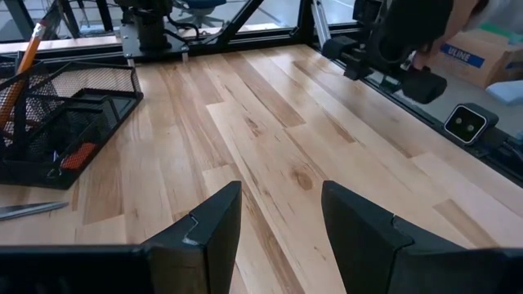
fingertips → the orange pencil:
34.4 cm
